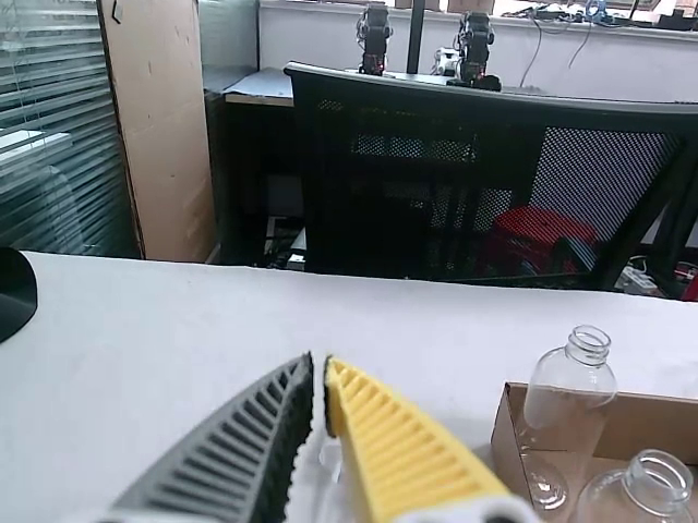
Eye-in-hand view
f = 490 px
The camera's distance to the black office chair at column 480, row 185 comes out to 727 mm.
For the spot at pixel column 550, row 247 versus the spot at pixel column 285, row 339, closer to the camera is the spot at pixel column 285, row 339.
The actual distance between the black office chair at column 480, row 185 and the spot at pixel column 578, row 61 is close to 1638 mm.
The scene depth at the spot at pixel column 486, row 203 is 741 mm.
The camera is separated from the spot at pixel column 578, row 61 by 2010 mm.
